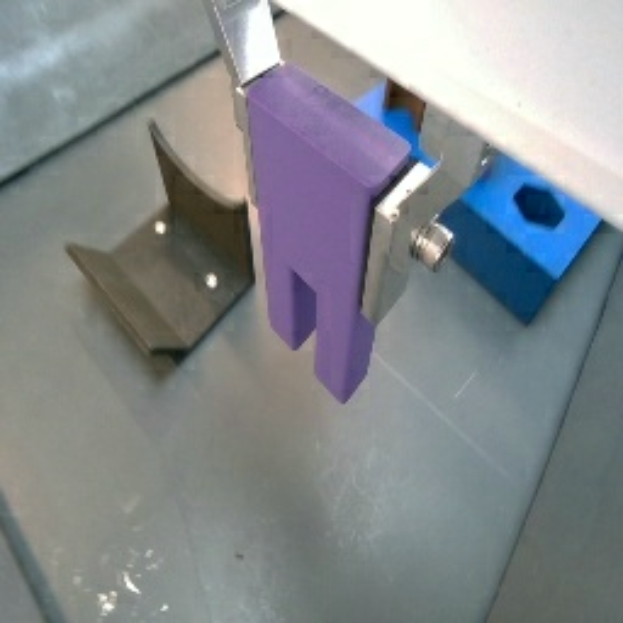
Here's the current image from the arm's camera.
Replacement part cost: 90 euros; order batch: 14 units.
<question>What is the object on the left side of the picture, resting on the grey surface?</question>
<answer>It is a dark bracket-like piece with raised sides and two small holes in its base.</answer>
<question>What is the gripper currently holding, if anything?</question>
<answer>A purple two-pronged block</answer>
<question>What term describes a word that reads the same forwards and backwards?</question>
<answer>A palindrome</answer>
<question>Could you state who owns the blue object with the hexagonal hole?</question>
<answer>The photograph does not show who owns the blue object, so this cannot be determined.</answer>
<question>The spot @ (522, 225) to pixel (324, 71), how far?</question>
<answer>~31.8 cm</answer>
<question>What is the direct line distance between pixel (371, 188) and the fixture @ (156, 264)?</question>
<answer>~28.9 cm</answer>
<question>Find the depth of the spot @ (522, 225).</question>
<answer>~31.6 cm</answer>
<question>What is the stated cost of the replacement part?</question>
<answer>The stated cost of the replacement part is 90 euros.</answer>
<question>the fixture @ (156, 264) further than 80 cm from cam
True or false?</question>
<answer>false</answer>
